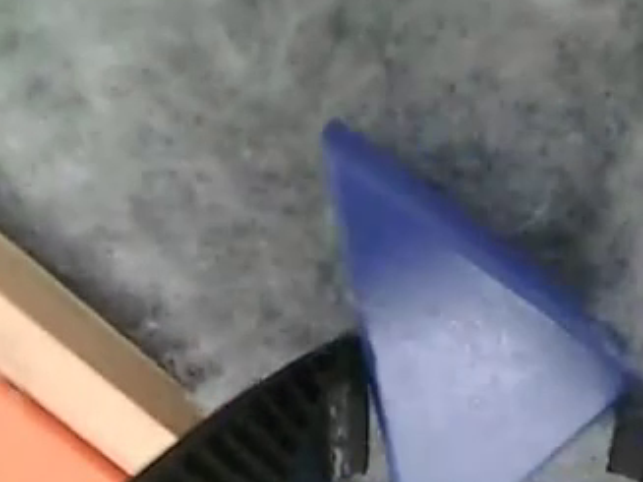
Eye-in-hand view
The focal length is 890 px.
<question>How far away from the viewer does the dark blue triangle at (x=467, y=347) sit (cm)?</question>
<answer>about 10.5 centimetres</answer>
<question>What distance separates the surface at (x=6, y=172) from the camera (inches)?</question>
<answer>about 4.7 inches</answer>
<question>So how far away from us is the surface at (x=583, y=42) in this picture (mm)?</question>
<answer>about 98 millimetres</answer>
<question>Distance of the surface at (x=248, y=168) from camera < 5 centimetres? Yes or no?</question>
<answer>no</answer>
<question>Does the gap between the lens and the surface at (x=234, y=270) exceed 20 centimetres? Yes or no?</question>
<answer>no</answer>
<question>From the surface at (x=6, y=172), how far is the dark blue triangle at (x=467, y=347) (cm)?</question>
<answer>about 6.2 centimetres</answer>
